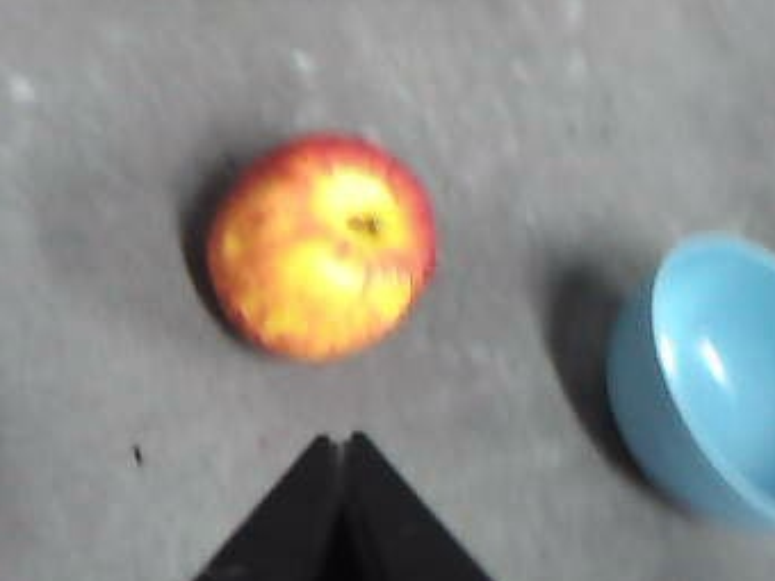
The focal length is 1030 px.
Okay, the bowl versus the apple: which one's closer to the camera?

the apple

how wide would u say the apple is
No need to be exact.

69 mm

